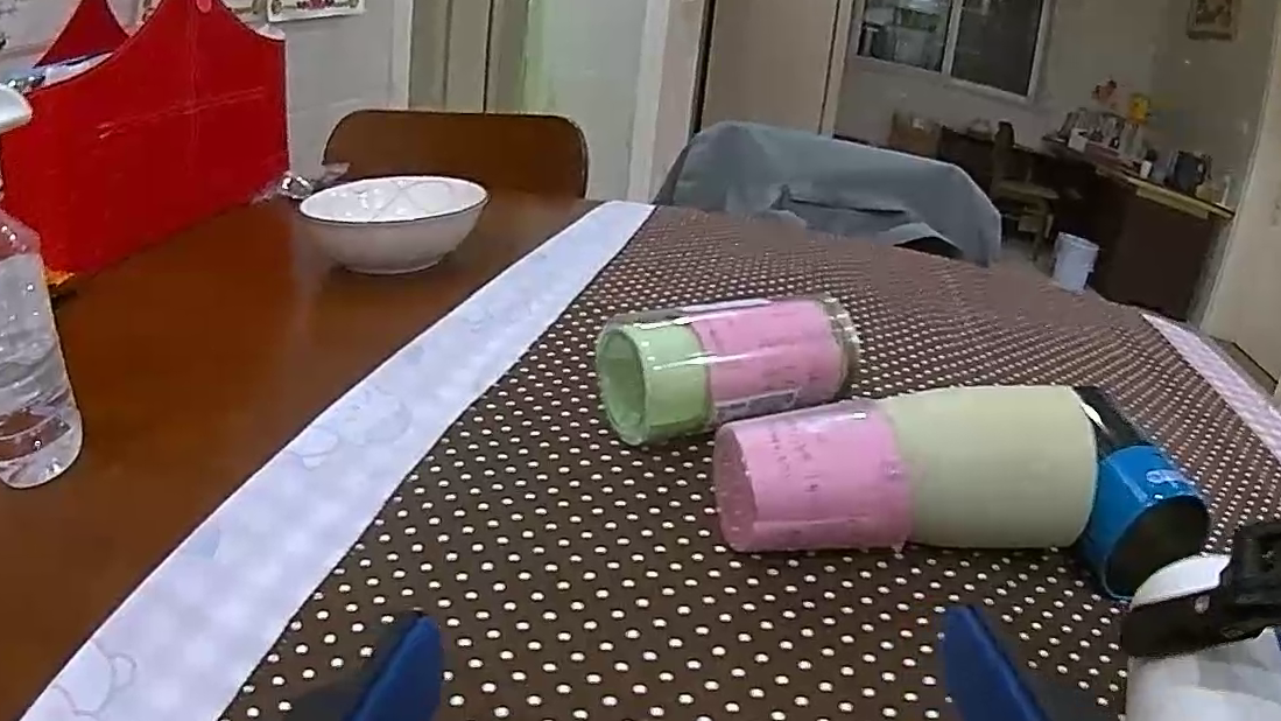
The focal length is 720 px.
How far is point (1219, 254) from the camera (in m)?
3.159
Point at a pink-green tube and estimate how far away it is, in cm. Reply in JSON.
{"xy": [726, 368], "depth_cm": 35.0}
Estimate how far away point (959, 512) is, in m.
0.287
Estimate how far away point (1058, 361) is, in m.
0.555
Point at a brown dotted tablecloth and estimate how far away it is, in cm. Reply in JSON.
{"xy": [627, 694], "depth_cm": 23.1}
